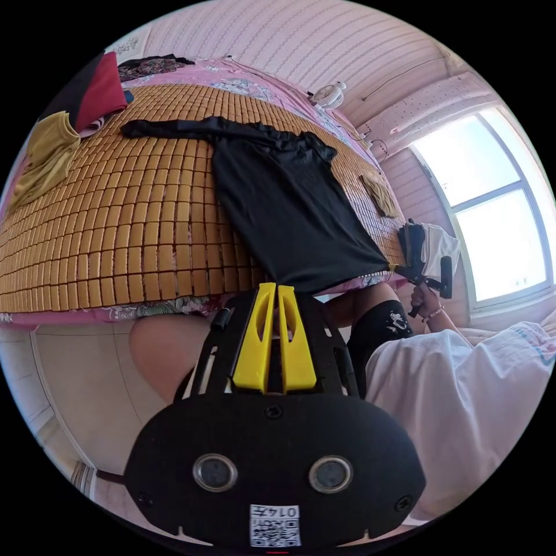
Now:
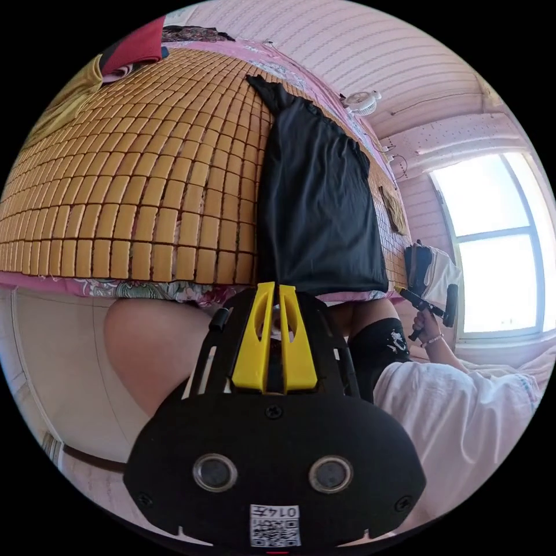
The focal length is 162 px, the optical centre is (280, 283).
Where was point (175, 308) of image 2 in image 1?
[183, 318]
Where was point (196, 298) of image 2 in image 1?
[198, 308]
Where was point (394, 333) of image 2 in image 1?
[393, 315]
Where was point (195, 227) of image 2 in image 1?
[187, 255]
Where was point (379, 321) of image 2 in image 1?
[378, 305]
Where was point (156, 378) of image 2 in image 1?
[173, 370]
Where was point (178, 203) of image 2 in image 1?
[171, 239]
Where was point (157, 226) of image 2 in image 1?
[159, 259]
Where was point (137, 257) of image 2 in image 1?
[148, 284]
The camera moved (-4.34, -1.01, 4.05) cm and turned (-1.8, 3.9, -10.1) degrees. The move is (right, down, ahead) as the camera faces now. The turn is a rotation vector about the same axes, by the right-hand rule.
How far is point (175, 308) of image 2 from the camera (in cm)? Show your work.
Match in image 1: (183, 318)
Lens distortion: too large to triangulate
Depth ≈ 16.6 cm
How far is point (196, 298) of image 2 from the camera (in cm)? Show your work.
Match in image 1: (198, 308)
Lens distortion: too large to triangulate
Depth ≈ 18.1 cm
